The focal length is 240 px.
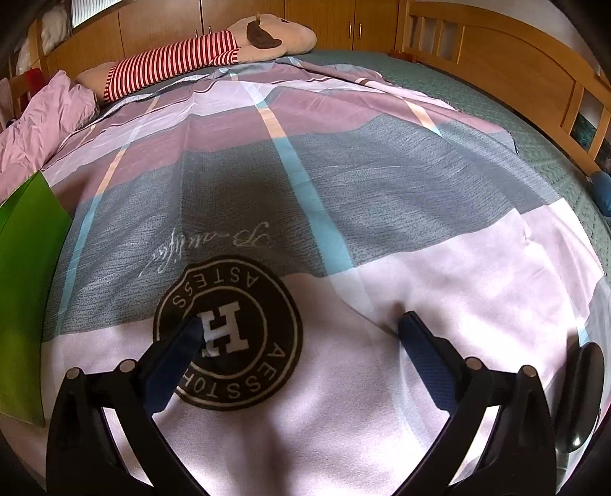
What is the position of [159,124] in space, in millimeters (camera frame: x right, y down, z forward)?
(-215, -186, 270)

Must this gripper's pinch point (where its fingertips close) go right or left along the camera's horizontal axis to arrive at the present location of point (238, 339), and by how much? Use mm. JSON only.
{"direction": "left", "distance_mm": 31}

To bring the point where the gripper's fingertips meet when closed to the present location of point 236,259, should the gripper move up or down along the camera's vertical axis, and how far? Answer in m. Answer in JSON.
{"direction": "up", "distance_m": 0.030}

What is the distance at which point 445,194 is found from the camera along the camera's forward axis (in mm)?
160

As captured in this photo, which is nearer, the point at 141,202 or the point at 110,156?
the point at 141,202

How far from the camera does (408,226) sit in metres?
0.14

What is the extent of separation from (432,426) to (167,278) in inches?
6.25

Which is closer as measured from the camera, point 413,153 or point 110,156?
point 413,153

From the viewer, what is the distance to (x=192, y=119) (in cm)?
26.0

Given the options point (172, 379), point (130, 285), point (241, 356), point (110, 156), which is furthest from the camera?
point (110, 156)

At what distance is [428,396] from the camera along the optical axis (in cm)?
8.1

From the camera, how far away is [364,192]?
161 mm

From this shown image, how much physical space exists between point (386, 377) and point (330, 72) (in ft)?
1.73

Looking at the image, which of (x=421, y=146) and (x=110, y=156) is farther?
(x=110, y=156)

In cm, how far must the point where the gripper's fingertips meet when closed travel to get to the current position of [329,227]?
5.2

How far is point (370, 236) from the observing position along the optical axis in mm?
135

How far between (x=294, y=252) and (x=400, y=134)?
17.6 centimetres

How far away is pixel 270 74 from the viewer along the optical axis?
0.40m

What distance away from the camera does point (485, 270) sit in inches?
4.65

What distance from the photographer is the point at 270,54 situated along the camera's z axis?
1.890ft

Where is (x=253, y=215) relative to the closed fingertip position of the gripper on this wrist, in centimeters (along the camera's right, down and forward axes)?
(-3.2, -5.7, 1.8)

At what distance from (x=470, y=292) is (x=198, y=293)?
0.502ft

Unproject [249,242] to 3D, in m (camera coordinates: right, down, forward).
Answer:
(-0.031, -0.004, 0.134)

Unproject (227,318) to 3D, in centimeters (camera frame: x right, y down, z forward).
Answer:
(-3.6, 3.4, 10.6)

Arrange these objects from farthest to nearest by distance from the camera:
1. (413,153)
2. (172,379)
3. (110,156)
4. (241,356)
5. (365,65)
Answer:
1. (365,65)
2. (110,156)
3. (413,153)
4. (241,356)
5. (172,379)

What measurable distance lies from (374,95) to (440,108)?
10.2cm
